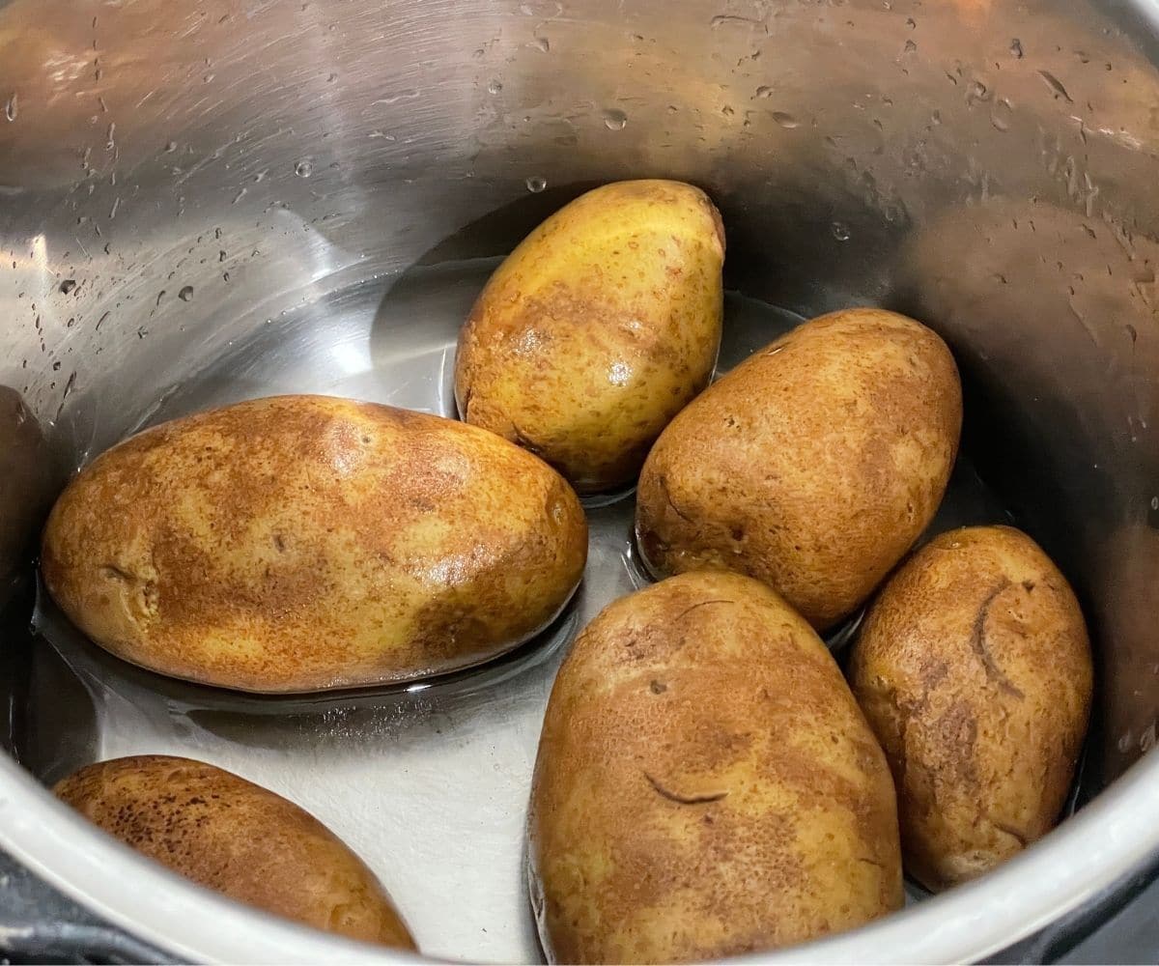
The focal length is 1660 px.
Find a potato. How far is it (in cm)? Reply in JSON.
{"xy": [315, 544], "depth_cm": 33.7}
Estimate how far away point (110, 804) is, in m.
0.312
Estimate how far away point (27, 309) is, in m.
0.383
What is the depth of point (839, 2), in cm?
38.1
